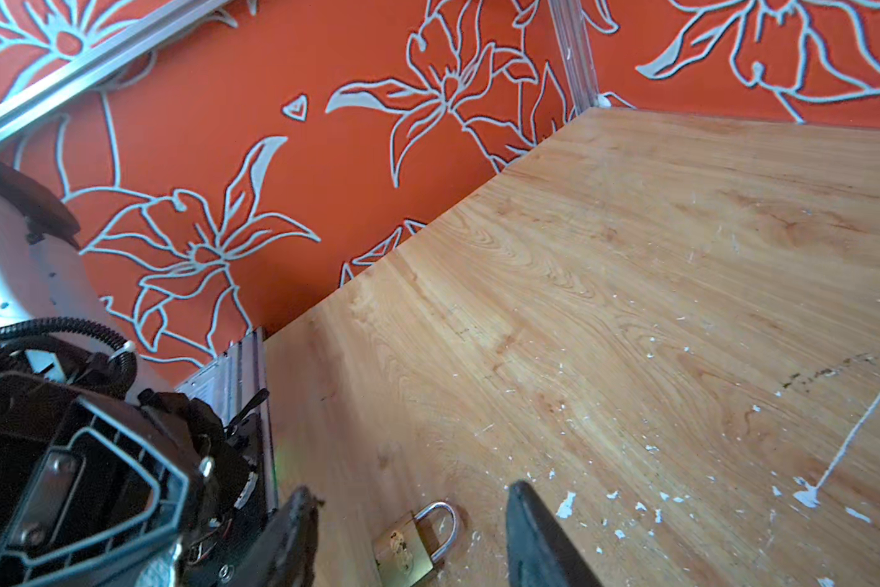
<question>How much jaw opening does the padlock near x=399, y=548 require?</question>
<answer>4.3 centimetres</answer>
